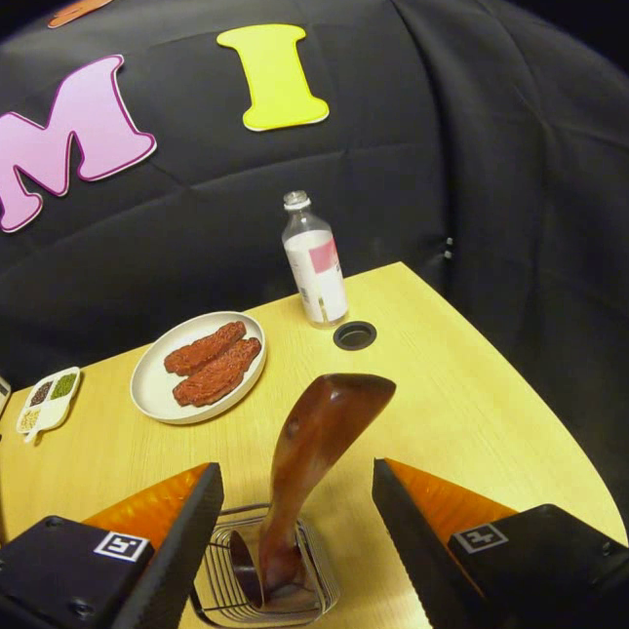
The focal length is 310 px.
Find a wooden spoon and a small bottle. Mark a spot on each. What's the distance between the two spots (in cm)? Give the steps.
Wooden spoon: at (344, 399), depth ≈ 9.4 cm
Small bottle: at (305, 236), depth ≈ 34.8 cm
Offset in the image plane ≈ 14.8 cm
Depth offset = 34.8 - 9.4 = 25.4 cm
Distance = sqrt(offset in the image plane^2 + depth offset^2) = sqrt(14.8^2 + 25.4^2) = 29.4 cm
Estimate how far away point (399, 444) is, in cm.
25.2
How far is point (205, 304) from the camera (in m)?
0.627
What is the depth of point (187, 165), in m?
0.457
